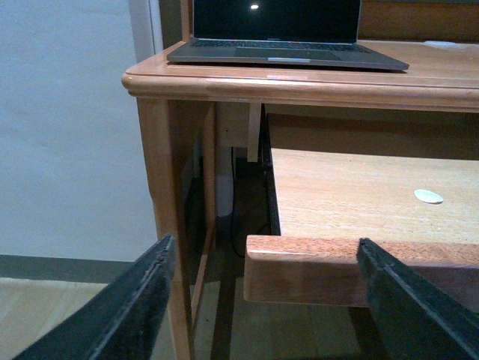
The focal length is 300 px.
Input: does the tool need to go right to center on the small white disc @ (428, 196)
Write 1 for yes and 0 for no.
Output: 1
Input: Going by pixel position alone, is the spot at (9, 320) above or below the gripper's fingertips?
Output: below
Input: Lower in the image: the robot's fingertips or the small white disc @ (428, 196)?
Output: the robot's fingertips
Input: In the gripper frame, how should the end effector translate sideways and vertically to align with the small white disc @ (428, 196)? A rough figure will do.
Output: 167 millimeters to the right / 78 millimeters down
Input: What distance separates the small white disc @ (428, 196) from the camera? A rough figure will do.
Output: 275 millimeters
